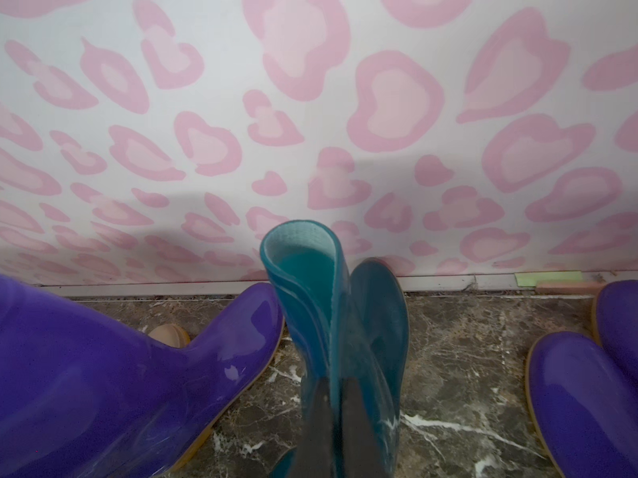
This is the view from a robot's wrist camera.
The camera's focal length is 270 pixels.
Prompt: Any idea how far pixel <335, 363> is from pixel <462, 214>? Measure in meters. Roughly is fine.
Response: Approximately 0.24 m.

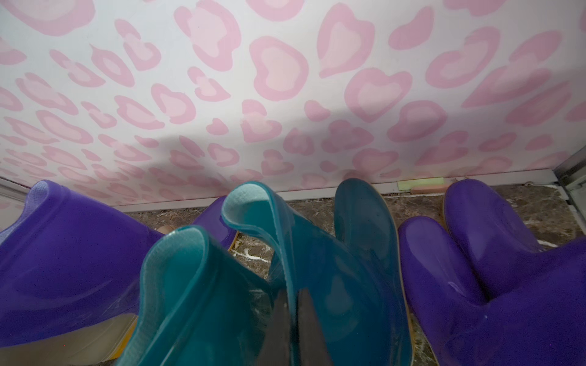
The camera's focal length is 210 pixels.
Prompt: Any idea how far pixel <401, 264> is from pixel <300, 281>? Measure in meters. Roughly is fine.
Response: Approximately 0.25 m.

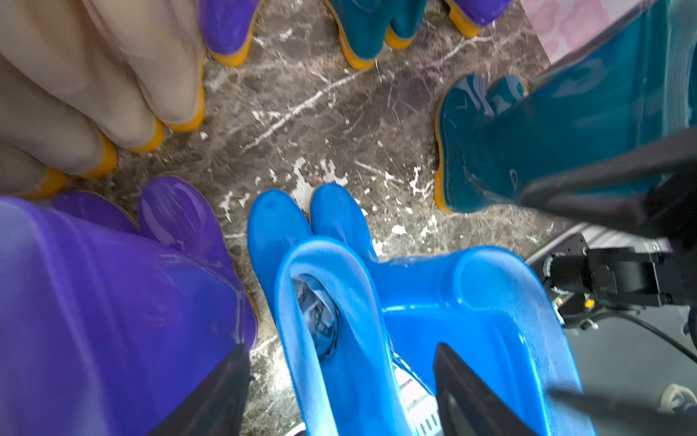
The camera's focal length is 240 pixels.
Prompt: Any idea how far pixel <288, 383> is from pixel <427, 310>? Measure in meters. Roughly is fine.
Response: Approximately 0.30 m.

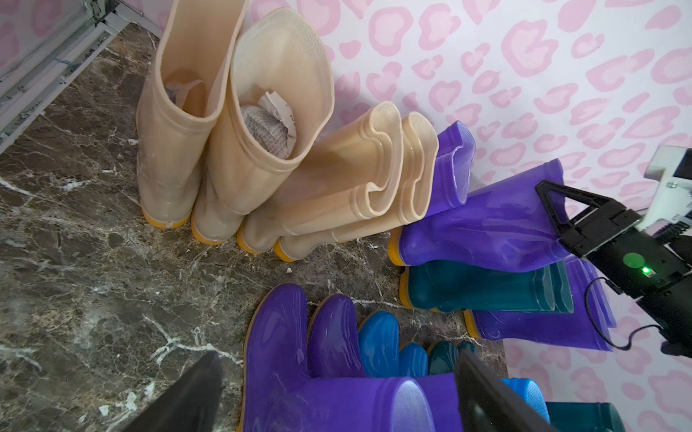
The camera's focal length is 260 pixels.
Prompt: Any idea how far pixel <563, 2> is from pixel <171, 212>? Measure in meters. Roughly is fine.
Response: Approximately 0.60 m.

